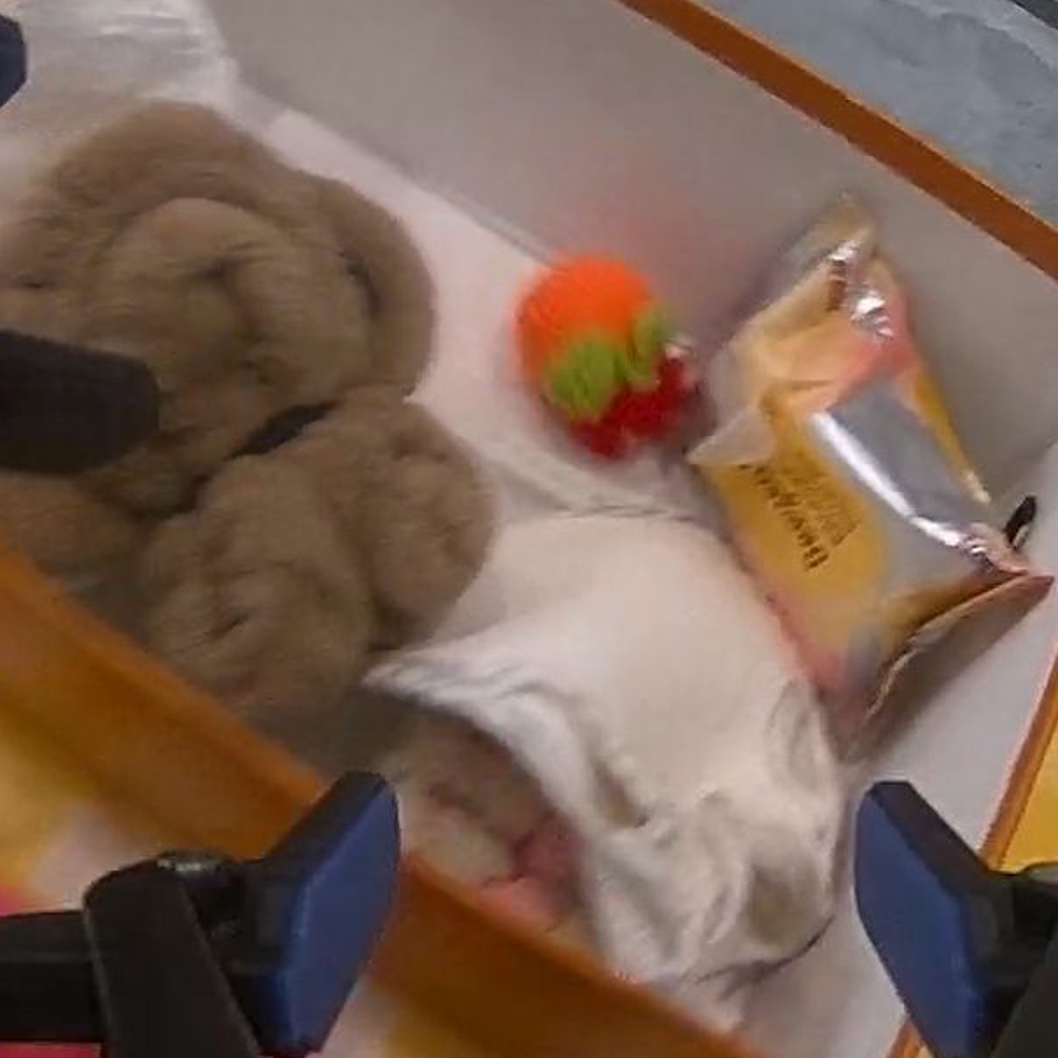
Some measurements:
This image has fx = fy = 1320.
Prompt: With x set to the packet at (853, 473)'s center column, would img[:, x:] contain the ball's center?
Response: no

Prompt: To approach the packet at (853, 473) from the side away from the ball, do I come in from the left or right, in the camera view?
Response: right

